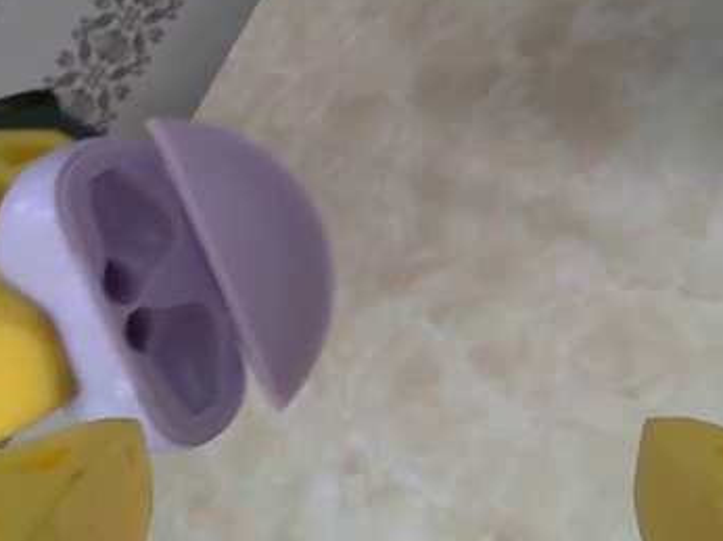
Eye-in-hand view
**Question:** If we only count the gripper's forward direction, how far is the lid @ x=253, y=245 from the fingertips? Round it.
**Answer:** Roughly 4 centimeters.

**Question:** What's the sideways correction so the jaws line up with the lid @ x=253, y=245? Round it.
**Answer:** 2 centimeters to the left.

